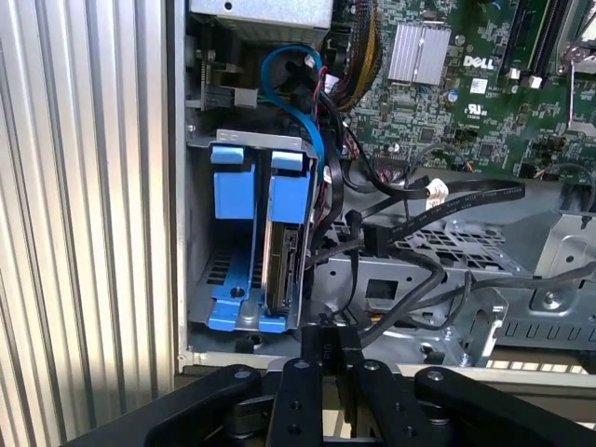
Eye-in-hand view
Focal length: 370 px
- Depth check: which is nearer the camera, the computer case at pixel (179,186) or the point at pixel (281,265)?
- The computer case
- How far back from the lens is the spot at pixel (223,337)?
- 23.3 cm
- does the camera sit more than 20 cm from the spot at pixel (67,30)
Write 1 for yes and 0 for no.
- 1
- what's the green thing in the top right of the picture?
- a circuit board
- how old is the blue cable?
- can't tell from the photo
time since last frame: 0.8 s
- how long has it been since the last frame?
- it's been 0.8 s since the last frame.
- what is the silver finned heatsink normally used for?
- it draws heat away from a chip to keep it cool.
